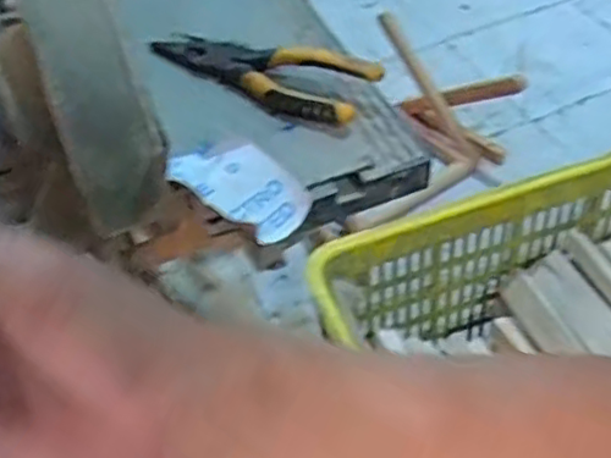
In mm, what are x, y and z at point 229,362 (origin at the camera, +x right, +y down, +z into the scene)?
(-26, 46, 251)

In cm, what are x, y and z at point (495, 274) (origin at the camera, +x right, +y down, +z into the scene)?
(22.3, 5.3, 87.0)

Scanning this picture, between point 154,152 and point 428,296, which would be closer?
point 154,152

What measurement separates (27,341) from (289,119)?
333mm

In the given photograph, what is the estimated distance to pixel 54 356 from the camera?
23.1 centimetres

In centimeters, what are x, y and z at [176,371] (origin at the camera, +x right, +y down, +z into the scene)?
(-4.3, 4.7, 24.3)

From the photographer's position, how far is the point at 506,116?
1.341 m

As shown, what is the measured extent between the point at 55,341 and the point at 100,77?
11.15 inches

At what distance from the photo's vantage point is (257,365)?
0.257m

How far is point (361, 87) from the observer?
555mm

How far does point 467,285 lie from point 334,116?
418 millimetres

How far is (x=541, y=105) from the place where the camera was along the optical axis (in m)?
1.369

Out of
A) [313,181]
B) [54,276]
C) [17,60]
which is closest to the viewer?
[54,276]

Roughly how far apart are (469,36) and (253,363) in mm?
1413

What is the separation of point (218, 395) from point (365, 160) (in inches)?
11.09

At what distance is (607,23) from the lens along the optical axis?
1514 millimetres

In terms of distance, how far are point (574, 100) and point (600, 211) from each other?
1.856 ft

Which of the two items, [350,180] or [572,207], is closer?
[350,180]

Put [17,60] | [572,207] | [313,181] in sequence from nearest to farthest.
[313,181], [17,60], [572,207]

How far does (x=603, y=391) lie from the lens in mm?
306

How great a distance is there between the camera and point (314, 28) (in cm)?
62.8

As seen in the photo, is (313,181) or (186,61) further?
(186,61)

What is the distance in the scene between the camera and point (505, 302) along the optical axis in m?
0.839
